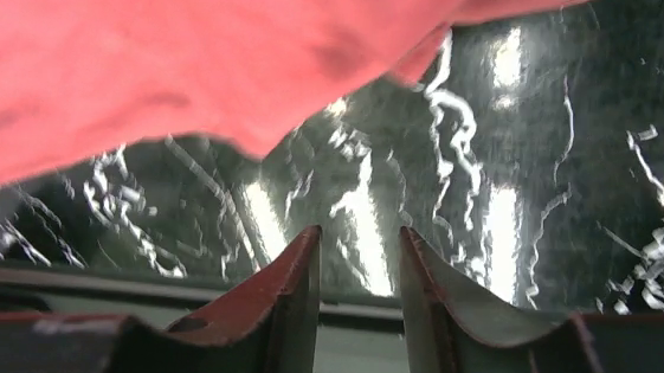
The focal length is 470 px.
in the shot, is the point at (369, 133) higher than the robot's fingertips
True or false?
True.
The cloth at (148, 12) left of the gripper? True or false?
True.
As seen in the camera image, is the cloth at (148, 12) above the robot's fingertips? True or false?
True.
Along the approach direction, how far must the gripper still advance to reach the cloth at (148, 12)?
4.1 in.
